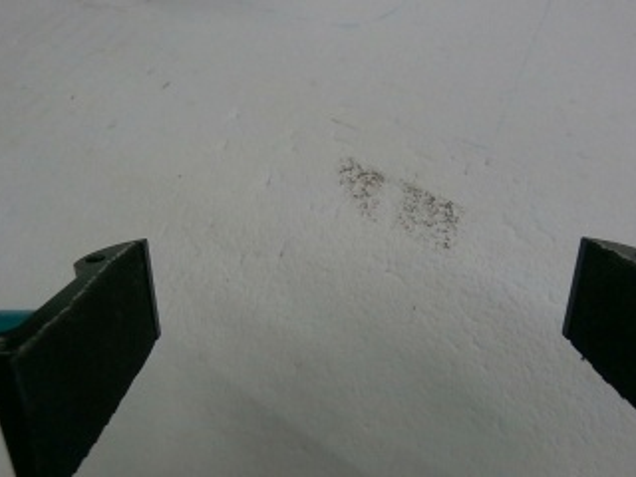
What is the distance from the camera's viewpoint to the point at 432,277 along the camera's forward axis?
14.7 cm

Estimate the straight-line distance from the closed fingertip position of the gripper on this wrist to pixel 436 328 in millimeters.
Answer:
45

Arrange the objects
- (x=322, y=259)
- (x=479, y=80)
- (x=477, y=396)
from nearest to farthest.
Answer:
(x=477, y=396), (x=322, y=259), (x=479, y=80)

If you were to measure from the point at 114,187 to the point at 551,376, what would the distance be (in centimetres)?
16.9

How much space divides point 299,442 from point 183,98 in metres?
0.156

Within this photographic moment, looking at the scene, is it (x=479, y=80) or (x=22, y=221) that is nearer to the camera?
(x=22, y=221)

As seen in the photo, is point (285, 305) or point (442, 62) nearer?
point (285, 305)

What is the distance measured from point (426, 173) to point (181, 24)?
6.23 inches

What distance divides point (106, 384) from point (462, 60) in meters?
0.203

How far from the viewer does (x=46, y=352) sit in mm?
62

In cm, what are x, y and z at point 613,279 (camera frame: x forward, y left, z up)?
(8.1, -5.5, -0.8)

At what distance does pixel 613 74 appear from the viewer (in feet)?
0.655

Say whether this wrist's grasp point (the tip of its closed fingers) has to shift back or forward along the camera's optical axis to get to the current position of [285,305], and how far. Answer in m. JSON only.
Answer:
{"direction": "forward", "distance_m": 0.031}

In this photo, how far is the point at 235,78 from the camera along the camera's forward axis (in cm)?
20.5

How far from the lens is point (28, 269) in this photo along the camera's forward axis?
6.01 inches

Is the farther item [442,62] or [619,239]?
[442,62]

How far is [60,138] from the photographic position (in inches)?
7.38

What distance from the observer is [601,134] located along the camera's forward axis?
0.591 feet

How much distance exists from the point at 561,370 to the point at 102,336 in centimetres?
12.6

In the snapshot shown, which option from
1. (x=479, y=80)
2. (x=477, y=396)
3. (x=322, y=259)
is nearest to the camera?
(x=477, y=396)

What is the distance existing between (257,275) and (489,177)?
0.097 metres

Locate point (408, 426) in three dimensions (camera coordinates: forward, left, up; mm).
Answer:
(123, -26, -53)

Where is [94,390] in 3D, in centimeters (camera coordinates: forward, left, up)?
(7.3, 3.8, -2.6)

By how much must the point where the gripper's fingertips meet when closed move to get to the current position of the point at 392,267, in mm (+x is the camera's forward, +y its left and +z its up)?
(37, -18, -4)

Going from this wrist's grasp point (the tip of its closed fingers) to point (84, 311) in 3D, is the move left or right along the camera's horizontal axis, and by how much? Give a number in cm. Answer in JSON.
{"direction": "left", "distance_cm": 4.6}

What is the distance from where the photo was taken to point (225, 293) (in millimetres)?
146

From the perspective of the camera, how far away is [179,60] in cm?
21.4
